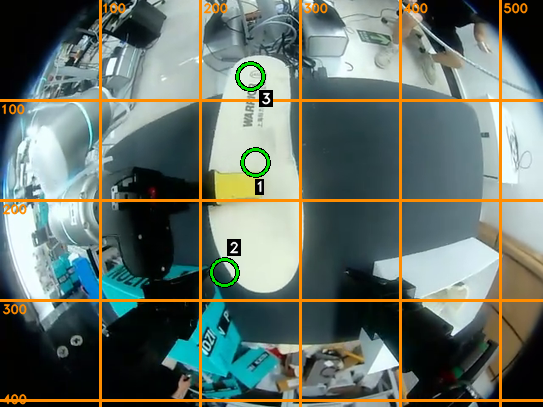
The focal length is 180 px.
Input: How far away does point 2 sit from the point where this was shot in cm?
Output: Approx. 39.2 cm.
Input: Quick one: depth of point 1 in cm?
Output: Approx. 16.6 cm.
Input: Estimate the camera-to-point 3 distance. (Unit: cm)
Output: Approx. 16.2 cm.
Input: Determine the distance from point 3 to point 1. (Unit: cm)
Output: Approx. 10.1 cm.
